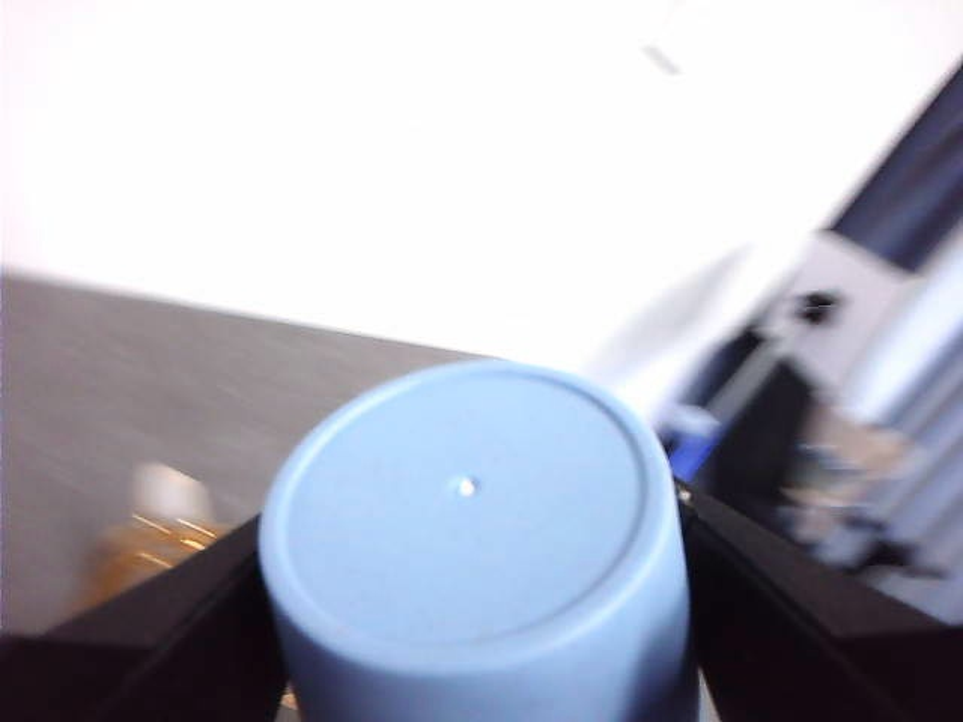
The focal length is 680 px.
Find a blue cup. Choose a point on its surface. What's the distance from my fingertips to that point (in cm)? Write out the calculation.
Where the fingertips would meet: pixel (492, 499), depth ≈ 13.3 cm
Blue cup: pixel (473, 560), depth ≈ 8.2 cm
Forward = object depth − fingertip depth = 8.2 − 13.3 = -5.1 cm
Right of the fingertips ≈ -0.2 cm
Down from the fingertips ≈ -0.3 cm
Total distance = √(forward² + right² + down²) = √((-5.1)² + (-0.2)² + (-0.3)²) = 5.1 cm
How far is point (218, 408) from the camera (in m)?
0.621
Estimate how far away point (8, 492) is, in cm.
44.1
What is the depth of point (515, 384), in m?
0.106
